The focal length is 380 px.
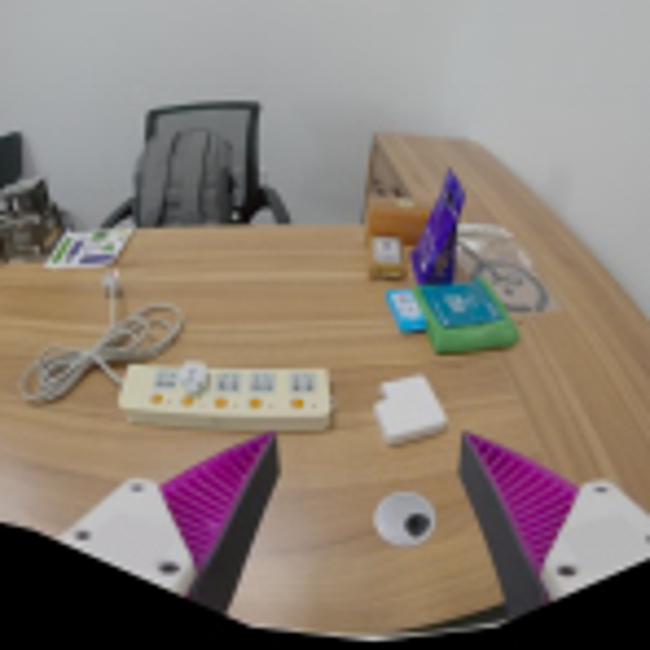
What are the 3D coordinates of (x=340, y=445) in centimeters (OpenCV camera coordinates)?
(1.5, 14.4, 44.2)

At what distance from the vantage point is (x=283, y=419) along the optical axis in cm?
43.2

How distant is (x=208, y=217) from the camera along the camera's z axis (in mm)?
1114

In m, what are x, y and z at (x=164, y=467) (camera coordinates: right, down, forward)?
(-0.190, 0.168, 0.399)

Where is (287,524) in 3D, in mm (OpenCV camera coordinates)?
(-45, 212, 367)

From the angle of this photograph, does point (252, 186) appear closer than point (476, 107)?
Yes

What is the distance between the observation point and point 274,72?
1418mm

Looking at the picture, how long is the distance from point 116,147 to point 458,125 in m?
1.672

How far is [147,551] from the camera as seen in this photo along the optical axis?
7.3 centimetres

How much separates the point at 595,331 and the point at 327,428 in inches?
21.07

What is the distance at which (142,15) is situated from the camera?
1099 millimetres

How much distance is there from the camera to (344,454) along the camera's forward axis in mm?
432

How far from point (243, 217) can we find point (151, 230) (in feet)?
1.909

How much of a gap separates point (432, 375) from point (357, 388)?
0.359 ft

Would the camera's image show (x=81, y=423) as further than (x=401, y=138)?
No

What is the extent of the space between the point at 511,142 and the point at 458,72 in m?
0.603

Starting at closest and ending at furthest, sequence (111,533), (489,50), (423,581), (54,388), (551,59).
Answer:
(111,533), (423,581), (54,388), (551,59), (489,50)

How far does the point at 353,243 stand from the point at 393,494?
506 mm

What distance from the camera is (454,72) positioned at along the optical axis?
1.469 metres

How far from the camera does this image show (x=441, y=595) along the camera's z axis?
306mm

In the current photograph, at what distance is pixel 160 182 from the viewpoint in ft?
3.422

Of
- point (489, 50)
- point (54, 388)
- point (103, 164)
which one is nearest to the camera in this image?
point (54, 388)
